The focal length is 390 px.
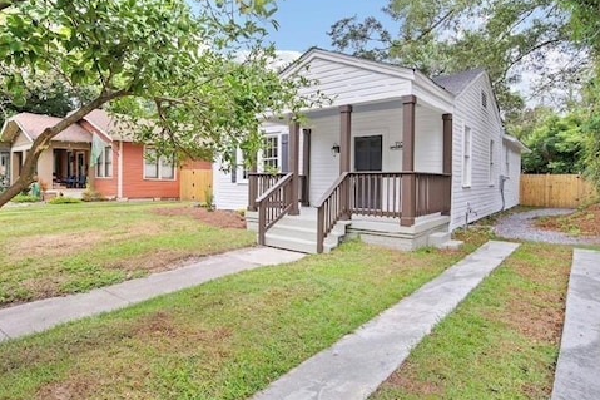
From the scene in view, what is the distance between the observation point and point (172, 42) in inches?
98.0

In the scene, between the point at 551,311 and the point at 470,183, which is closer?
the point at 551,311

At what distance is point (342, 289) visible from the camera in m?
4.76

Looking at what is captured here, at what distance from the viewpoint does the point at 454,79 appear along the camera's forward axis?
10.6m

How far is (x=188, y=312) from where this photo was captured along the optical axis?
3810 millimetres

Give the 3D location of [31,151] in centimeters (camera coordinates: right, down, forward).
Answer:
(-181, -33, 250)

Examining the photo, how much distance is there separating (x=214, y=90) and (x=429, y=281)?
3.76 meters

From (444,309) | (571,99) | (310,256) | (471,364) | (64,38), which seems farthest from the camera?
(571,99)

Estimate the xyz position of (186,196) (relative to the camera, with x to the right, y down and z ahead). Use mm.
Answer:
(-5527, -193, 18506)

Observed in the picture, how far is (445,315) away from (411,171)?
366 centimetres

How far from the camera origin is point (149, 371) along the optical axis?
265 centimetres

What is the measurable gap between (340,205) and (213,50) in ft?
15.9

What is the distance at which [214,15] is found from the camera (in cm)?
281

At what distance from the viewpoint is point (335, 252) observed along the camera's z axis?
6.88 meters

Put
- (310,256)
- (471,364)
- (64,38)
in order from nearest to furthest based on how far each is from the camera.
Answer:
1. (64,38)
2. (471,364)
3. (310,256)

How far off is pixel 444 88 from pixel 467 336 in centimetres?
694

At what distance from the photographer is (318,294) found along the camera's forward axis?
4.53 metres

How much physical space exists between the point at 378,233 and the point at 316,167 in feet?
12.6

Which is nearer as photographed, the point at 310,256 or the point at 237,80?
the point at 237,80

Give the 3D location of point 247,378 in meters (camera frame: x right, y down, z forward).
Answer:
(-0.36, 1.19, 2.64)

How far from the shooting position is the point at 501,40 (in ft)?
47.5

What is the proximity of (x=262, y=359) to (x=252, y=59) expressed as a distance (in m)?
2.51
